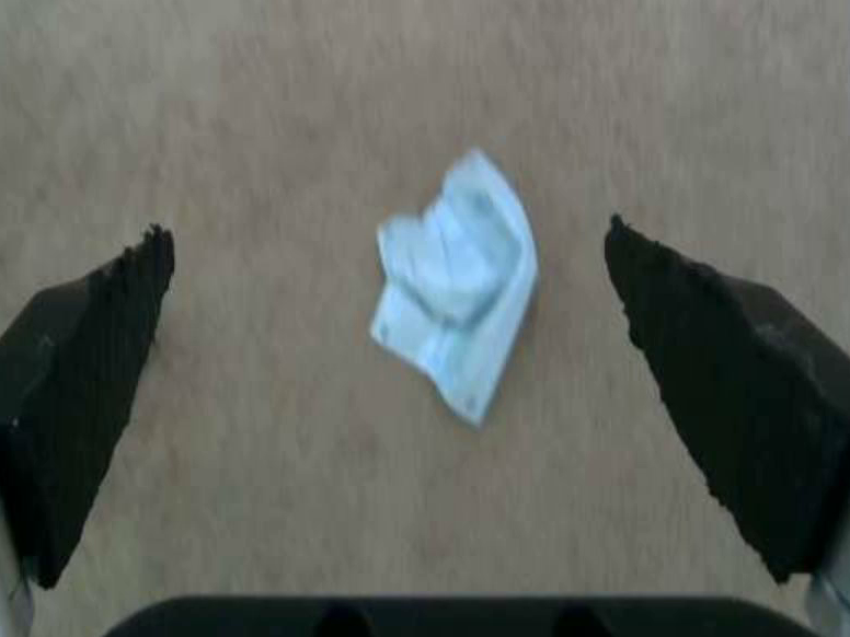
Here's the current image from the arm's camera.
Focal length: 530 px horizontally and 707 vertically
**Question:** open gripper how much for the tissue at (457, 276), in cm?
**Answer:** 10.3 cm

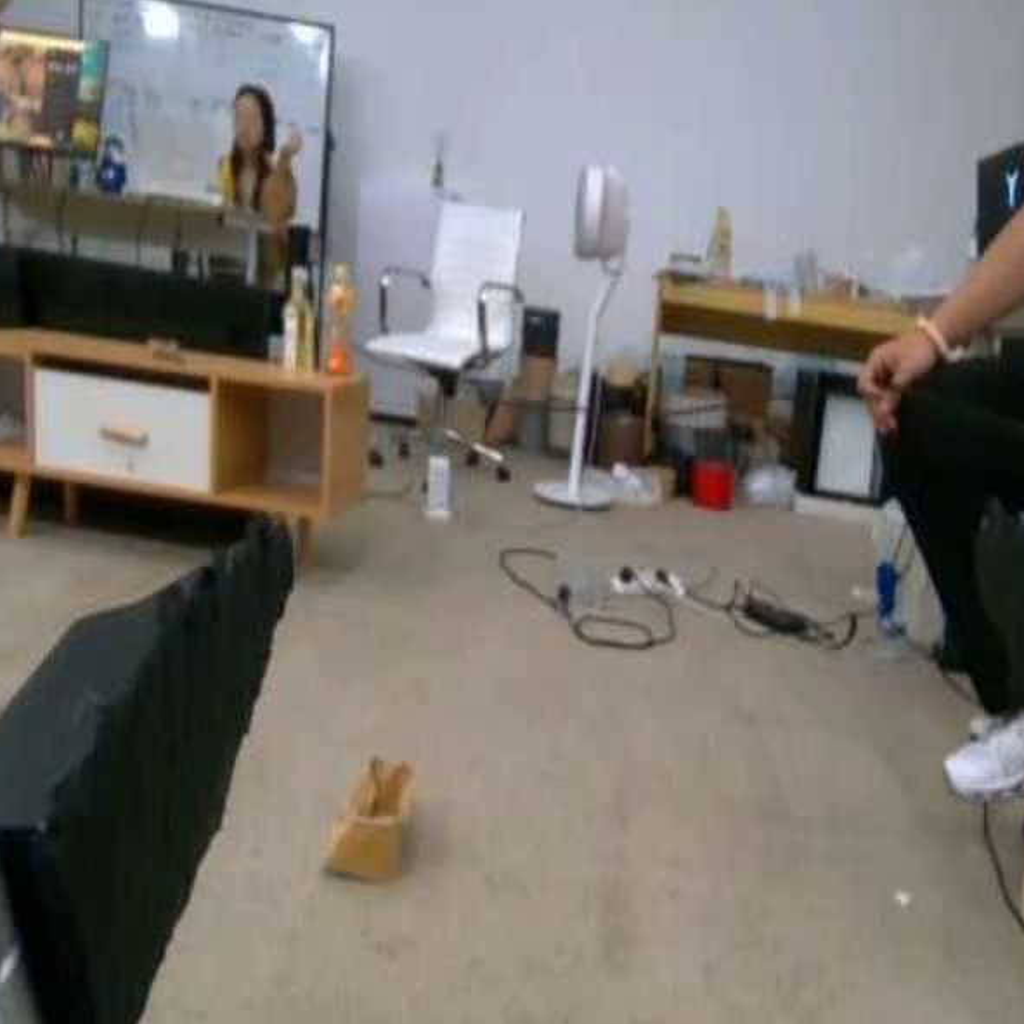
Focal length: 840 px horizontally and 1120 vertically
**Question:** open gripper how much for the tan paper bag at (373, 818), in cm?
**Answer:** 8.5 cm

